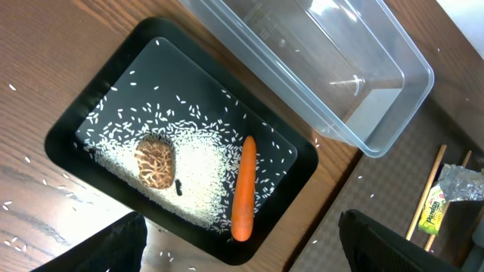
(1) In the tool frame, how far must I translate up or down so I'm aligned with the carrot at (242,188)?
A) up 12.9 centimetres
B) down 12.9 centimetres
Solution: B
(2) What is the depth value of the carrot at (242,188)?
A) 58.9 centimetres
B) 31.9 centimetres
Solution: B
